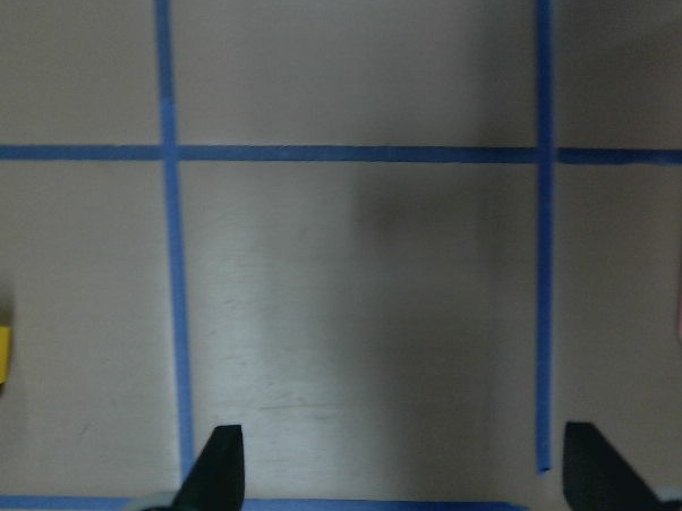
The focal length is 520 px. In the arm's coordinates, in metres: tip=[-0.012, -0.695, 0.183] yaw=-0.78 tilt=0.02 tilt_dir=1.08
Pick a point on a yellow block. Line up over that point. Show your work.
Yellow block: pixel (3, 329)
Where the gripper would land: (385, 301)
Offset right in the image ≈ -0.252 m
Offset up in the image ≈ -0.016 m
Image right, in the arm's axes = (cos(yaw), sin(yaw)) = (cos(-0.78), sin(-0.78)) = (0.711, -0.703)
Image up, in the arm's axes = (-sin(yaw), cos(yaw)) = (0.703, 0.711)
Move = offset right × image right + offset up × image up = -0.252 × (0.711, -0.703) + (-0.016) × (0.703, 0.711) = (-0.190, 0.166) m
Target = tip + move = (-0.012, -0.695) + (-0.190, 0.166) = (-0.202, -0.529) m
Distance to move = √((-0.190)² + 0.166²) = 0.252 m
Lined up before moving (within 0.02 m)? 0.252 ≥ 0.02, so no
